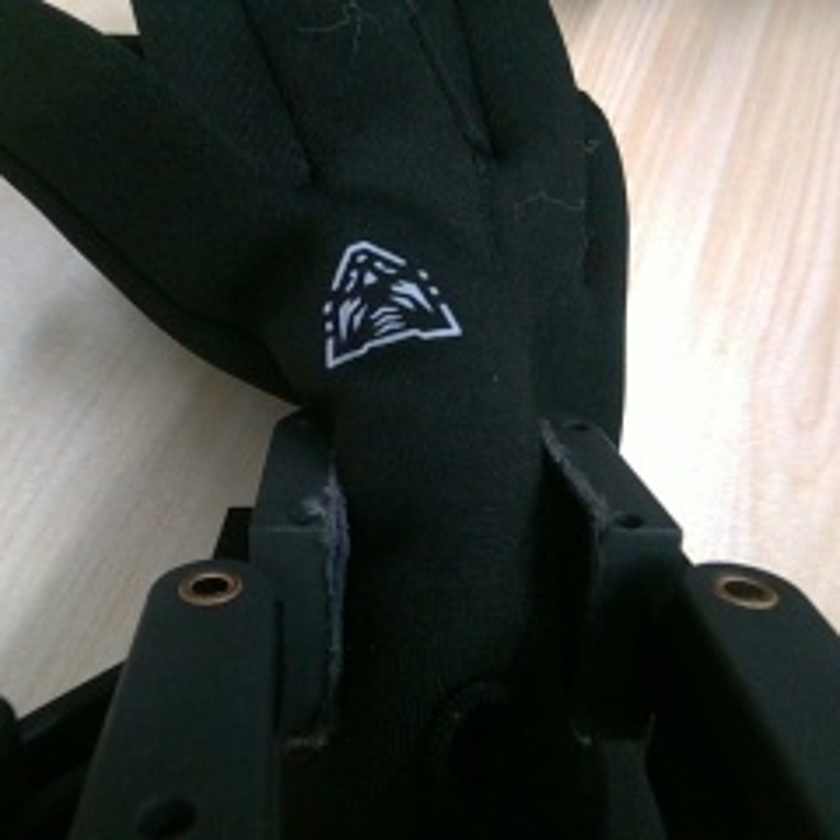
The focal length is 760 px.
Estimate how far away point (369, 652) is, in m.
0.083
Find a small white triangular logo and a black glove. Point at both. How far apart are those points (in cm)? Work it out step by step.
Small white triangular logo: pixel (386, 306), depth ≈ 9.2 cm
Black glove: pixel (323, 173), depth ≈ 10.5 cm
Offset in the image plane ≈ 2.2 cm
Depth offset = 10.5 - 9.2 = 1.3 cm
Total distance = √(offset in the image plane² + depth offset²) = √(2.2² + 1.3²) = 2.6 cm
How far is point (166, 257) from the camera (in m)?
0.101
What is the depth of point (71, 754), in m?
0.068
